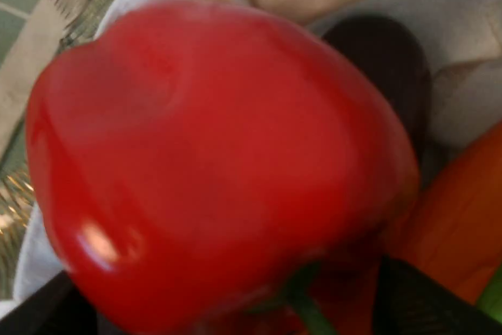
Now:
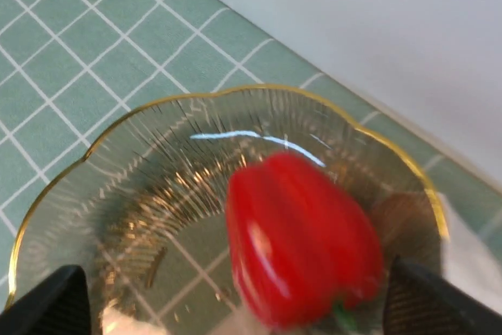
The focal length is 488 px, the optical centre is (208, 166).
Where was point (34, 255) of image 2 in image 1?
out of view
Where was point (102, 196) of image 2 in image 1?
out of view
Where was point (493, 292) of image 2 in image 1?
out of view
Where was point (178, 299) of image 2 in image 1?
out of view
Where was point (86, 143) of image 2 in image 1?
out of view
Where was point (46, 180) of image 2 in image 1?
out of view
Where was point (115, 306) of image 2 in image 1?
out of view
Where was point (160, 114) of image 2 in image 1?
out of view
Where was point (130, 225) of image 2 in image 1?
out of view
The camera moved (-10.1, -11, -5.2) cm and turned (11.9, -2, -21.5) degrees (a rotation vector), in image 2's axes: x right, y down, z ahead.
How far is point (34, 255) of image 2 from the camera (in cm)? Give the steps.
Same point in image 1: out of view, so can't triangulate
Depth ≈ 33.0 cm
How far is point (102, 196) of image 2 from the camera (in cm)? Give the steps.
Same point in image 1: out of view, so can't triangulate
Depth ≈ 34.4 cm
